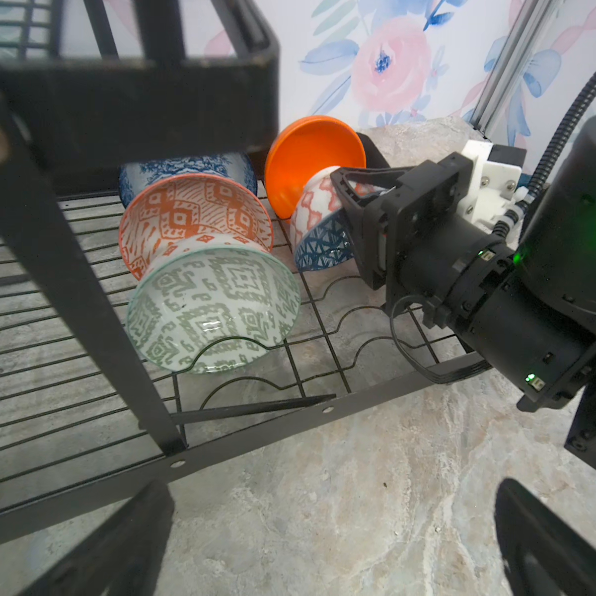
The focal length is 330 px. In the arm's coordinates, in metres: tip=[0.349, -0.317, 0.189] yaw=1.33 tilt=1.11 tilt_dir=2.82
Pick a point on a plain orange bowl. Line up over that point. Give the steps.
Plain orange bowl: pixel (319, 141)
Where the gripper would land: (292, 545)
Error right in the picture ≈ 0.001 m
Error up in the picture ≈ 0.317 m
Picture right, in the arm's axes = (cos(yaw), sin(yaw)) = (cos(1.33), sin(1.33)) = (0.238, 0.971)
Picture up, in the arm's axes = (-sin(yaw), cos(yaw)) = (-0.971, 0.238)
Move = error right · picture right + error up · picture up = 0.001 · (0.238, 0.971) + 0.317 · (-0.971, 0.238) = (-0.308, 0.076) m
New position = tip + move = (0.349, -0.317) + (-0.308, 0.076) = (0.041, -0.241) m
Distance to move = √((-0.308)² + 0.076²) = 0.317 m
Lined up before moving (within 0.02 m)? 0.317 ≥ 0.02, so no
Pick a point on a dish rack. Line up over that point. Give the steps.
Dish rack: pixel (25, 423)
Where the gripper would land: (292, 545)
Error right in the picture ≈ -0.201 m
Error up in the picture ≈ 0.070 m
Picture right, in the arm's axes = (cos(yaw), sin(yaw)) = (cos(1.33), sin(1.33)) = (0.238, 0.971)
Picture up, in the arm's axes = (-sin(yaw), cos(yaw)) = (-0.971, 0.238)
Move = error right · picture right + error up · picture up = -0.201 · (0.238, 0.971) + 0.070 · (-0.971, 0.238) = (-0.116, -0.179) m
New position = tip + move = (0.349, -0.317) + (-0.116, -0.179) = (0.233, -0.496) m
Distance to move = √((-0.116)² + (-0.179)²) = 0.213 m
Lined up before moving (within 0.02 m)? 0.213 ≥ 0.02, so no
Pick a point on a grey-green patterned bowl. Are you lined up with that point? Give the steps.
Grey-green patterned bowl: pixel (217, 290)
Where the gripper would land: (292, 545)
Error right in the picture ≈ -0.077 m
Error up in the picture ≈ 0.164 m
Picture right, in the arm's axes = (cos(yaw), sin(yaw)) = (cos(1.33), sin(1.33)) = (0.238, 0.971)
Picture up, in the arm's axes = (-sin(yaw), cos(yaw)) = (-0.971, 0.238)
Move = error right · picture right + error up · picture up = -0.077 · (0.238, 0.971) + 0.164 · (-0.971, 0.238) = (-0.178, -0.036) m
New position = tip + move = (0.349, -0.317) + (-0.178, -0.036) = (0.171, -0.353) m
Distance to move = √((-0.178)² + (-0.036)²) = 0.182 m
Lined up (within 0.02 m)? 0.182 ≥ 0.02, so no
